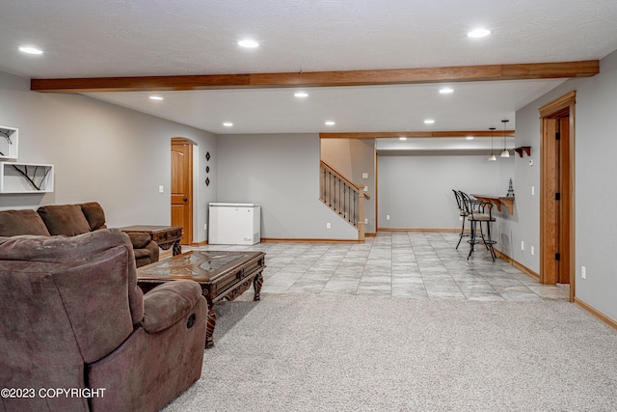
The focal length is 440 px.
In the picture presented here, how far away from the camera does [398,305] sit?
435cm

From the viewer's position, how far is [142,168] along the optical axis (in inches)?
270

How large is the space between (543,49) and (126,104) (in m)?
5.24

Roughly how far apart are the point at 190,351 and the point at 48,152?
3.70 metres

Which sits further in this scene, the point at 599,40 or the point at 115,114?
the point at 115,114

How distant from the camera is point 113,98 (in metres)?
5.85

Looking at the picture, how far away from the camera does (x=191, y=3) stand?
2781 millimetres

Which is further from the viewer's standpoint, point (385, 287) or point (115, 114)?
point (115, 114)

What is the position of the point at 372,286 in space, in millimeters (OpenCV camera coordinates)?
(763, 953, 5242)

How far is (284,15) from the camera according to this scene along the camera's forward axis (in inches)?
118

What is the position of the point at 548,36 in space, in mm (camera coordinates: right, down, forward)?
(1821, -1289, 3346)

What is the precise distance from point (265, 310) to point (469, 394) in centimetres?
214

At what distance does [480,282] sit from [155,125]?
5.49 m

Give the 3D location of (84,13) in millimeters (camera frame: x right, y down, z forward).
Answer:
(-1512, -1301, 2971)

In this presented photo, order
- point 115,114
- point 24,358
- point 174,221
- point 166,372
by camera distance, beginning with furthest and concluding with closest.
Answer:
point 174,221
point 115,114
point 166,372
point 24,358

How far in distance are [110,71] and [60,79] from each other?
0.71 metres

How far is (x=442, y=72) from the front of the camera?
4.24m

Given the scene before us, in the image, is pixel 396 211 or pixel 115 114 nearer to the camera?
pixel 115 114

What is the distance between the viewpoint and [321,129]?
29.7ft

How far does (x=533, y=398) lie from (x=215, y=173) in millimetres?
8203

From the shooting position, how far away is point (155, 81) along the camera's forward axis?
4.64m

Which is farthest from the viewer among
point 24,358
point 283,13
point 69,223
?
point 69,223

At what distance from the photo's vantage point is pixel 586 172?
13.7 ft
